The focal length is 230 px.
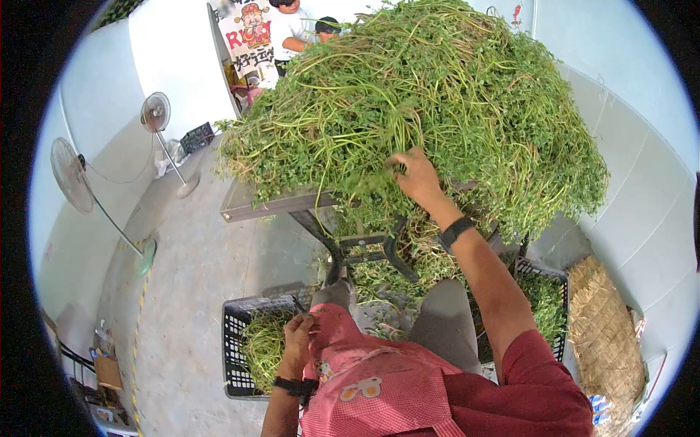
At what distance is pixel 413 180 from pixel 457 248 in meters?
0.138

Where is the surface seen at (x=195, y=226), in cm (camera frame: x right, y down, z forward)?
(-138.0, 3.0, 137.7)

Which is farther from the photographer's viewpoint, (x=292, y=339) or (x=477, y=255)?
(x=292, y=339)

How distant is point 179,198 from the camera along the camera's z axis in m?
1.674

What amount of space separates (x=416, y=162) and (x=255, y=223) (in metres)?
1.336

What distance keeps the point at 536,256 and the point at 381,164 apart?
4.477ft

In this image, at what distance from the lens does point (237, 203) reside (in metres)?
0.499

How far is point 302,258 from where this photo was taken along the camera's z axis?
121.1cm

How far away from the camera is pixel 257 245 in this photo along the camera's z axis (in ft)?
4.184

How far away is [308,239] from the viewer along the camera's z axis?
1.310 m

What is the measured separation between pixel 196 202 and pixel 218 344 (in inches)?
55.22

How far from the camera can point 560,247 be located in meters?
1.035

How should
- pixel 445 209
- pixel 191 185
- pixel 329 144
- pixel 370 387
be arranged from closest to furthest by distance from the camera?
pixel 370 387 < pixel 445 209 < pixel 329 144 < pixel 191 185

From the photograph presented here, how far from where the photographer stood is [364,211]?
78.3 centimetres

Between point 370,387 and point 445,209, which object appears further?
point 445,209

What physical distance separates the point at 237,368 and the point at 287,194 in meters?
0.795

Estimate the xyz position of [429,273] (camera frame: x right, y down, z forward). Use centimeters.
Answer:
(30.2, 26.1, 111.0)

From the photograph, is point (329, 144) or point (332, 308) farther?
point (332, 308)

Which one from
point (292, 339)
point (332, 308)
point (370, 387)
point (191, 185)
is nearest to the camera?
point (370, 387)

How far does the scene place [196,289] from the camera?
1.066 metres

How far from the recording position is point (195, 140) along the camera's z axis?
8.299ft

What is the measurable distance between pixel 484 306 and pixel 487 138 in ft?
1.387

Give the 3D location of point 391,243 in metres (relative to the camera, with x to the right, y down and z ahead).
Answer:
(0.077, 0.076, 0.817)
